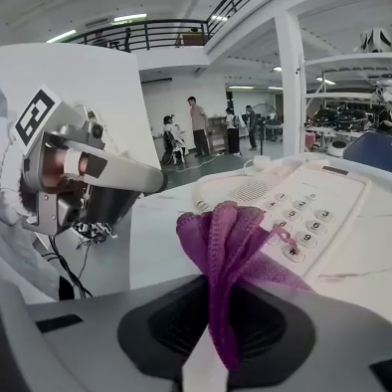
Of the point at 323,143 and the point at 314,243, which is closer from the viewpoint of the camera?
the point at 314,243

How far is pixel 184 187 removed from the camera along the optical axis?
0.402 metres

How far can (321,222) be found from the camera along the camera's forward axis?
0.115 meters

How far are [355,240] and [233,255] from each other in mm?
194

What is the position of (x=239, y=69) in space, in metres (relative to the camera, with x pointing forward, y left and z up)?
(3.675, -1.166, 3.884)

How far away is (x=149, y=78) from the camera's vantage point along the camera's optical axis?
11.517 feet

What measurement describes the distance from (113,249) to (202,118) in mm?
3624

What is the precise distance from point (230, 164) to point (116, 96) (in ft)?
8.131

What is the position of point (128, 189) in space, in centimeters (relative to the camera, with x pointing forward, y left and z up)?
(14.4, 6.7, 0.6)

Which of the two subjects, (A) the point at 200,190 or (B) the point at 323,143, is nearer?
(A) the point at 200,190

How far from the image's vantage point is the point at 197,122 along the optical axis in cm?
383.7

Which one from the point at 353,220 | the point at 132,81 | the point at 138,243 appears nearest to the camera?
the point at 353,220

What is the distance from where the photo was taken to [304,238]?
0.372 feet

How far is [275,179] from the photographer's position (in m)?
0.204

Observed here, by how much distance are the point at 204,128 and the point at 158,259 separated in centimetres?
417.0

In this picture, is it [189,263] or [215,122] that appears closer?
[189,263]

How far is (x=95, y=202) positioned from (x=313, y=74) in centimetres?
577.8

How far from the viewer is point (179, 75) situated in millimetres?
3734

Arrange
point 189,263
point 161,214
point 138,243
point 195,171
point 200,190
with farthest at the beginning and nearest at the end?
point 195,171 → point 200,190 → point 161,214 → point 138,243 → point 189,263

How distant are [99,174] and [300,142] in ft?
7.817

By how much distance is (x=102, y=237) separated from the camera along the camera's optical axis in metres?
1.576

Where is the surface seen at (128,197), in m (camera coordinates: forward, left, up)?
(0.167, 0.076, -0.001)

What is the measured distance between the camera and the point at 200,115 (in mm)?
3738
